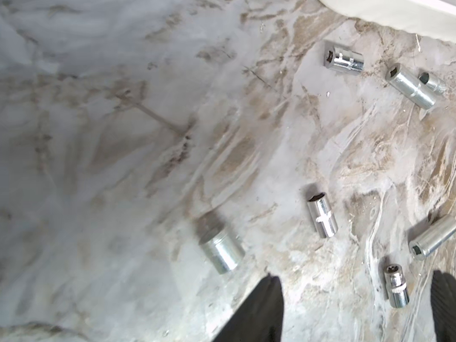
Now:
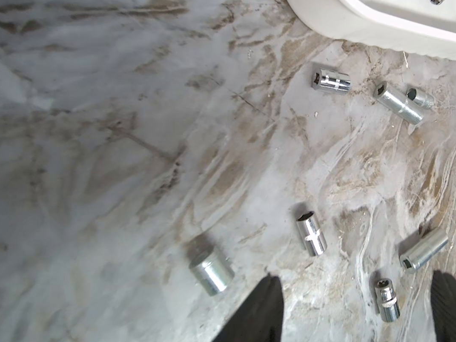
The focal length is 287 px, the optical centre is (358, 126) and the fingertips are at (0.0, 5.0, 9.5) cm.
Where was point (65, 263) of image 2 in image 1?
[72, 235]
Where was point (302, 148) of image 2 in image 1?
[314, 127]
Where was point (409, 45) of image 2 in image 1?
[424, 26]
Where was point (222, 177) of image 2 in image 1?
[232, 154]
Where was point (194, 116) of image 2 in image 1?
[205, 88]
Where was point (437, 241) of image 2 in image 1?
[447, 228]
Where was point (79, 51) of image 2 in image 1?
[86, 14]
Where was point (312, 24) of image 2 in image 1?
out of view
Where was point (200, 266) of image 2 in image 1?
[210, 243]
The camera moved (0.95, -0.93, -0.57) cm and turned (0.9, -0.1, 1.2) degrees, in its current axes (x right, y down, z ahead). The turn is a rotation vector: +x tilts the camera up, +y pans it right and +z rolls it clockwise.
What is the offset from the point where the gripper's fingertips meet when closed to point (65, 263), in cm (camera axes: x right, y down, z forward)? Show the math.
In image 1: (72, 235)
Lens distortion: small, but non-square pixels can throw off triangulation
Depth by eye ≈ 12.9 cm
Right of the camera ≈ -13.2 cm
Down from the camera ≈ 5.8 cm
From the fingertips = (right, down, depth) - fingertips = (-13.2, 5.8, 12.9) - (0.0, 5.0, 9.5) = (-13.2, 0.8, 3.4) cm
Would closing now pinch that exact spot? no
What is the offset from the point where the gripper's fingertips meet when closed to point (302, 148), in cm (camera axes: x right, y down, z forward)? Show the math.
In image 1: (314, 127)
Lens distortion: small, but non-square pixels can throw off triangulation
Depth by eye ≈ 20.0 cm
Right of the camera = (x - centre x) * depth / focal length = (302 - 358) * 20.0 / 287 = -3.9 cm
Down from the camera = (y - centre y) * depth / focal length = (148 - 126) * 20.0 / 287 = 1.5 cm
From the fingertips = (right, down, depth) - fingertips = (-3.9, 1.5, 20.0) - (0.0, 5.0, 9.5) = (-3.9, -3.5, 10.5) cm
Would closing now pinch that exact spot? no
